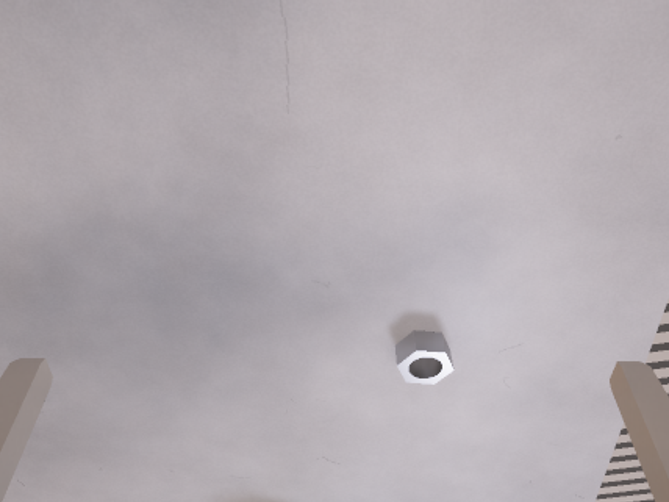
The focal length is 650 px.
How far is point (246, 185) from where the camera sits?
0.17 m

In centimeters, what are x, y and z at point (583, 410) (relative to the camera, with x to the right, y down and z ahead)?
(9.1, 5.8, 24.0)

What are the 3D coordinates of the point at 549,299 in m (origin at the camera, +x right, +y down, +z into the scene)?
(0.066, 0.015, 0.200)

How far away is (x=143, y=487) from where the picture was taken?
27.3 cm

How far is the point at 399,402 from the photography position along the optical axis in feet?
0.77

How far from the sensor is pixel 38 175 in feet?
0.56

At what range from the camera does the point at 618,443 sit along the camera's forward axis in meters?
0.26

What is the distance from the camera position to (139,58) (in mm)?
147

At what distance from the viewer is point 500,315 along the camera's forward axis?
20.5 centimetres

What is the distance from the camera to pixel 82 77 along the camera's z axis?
0.15 meters

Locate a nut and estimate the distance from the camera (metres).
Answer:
(425, 366), 0.216 metres
